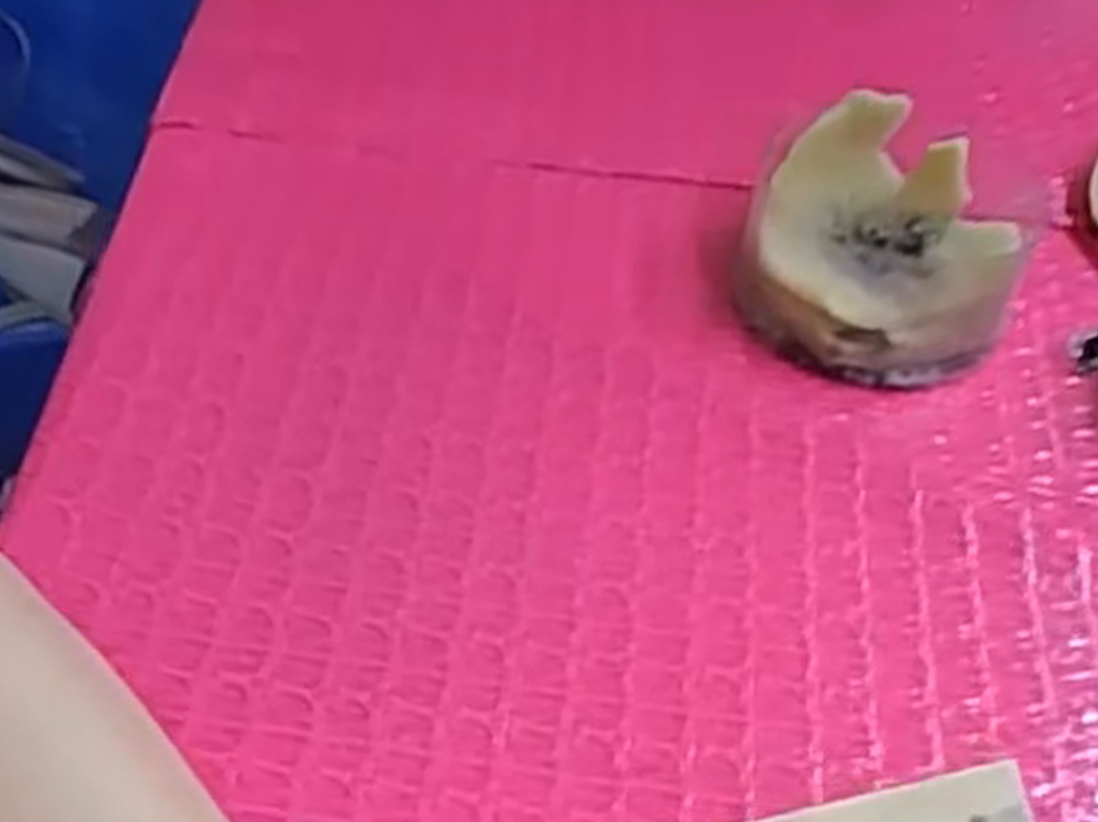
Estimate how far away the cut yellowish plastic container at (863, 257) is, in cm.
48.7
